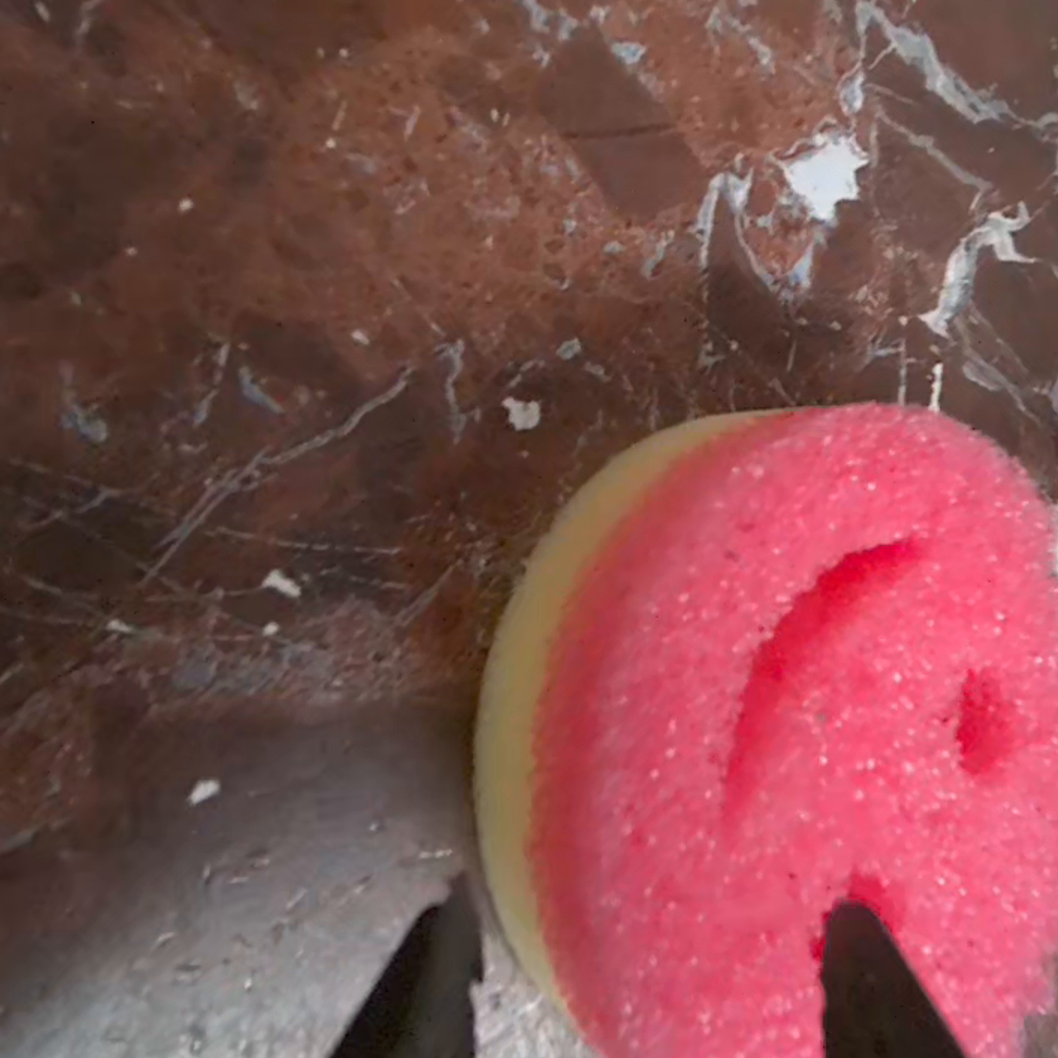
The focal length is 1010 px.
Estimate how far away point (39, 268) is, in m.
0.12
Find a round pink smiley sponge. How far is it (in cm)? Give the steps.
Position in the image: (787, 683)
Endpoints: (555, 996), (1054, 552)
Apparent size = sqrt((1054 - 555)^2 + (996 - 552)^2) = 668 px
Actual size ≈ 9.8 cm
Distance from the camera = focal length * actual size / apparent size = 1010 * 9.8 / 668 = 14.8 cm
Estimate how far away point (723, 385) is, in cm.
17.9
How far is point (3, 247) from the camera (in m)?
0.12
